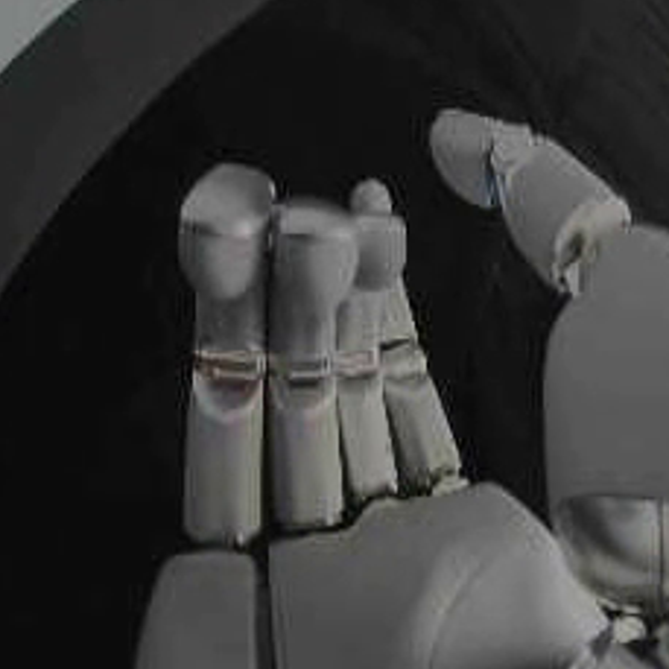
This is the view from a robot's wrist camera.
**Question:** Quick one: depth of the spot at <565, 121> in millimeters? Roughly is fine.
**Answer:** 900 millimetres

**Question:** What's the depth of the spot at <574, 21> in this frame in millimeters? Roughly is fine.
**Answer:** 970 millimetres

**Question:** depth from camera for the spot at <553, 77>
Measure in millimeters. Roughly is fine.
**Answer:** 910 millimetres

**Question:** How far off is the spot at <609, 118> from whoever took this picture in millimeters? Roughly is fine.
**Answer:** 953 millimetres

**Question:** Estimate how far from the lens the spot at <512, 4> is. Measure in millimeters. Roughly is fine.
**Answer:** 905 millimetres

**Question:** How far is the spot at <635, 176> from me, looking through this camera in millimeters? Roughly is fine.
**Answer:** 956 millimetres

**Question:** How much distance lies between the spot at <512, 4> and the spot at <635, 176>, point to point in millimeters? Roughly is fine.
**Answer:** 612 millimetres

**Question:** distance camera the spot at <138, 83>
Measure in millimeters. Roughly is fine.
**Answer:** 250 millimetres

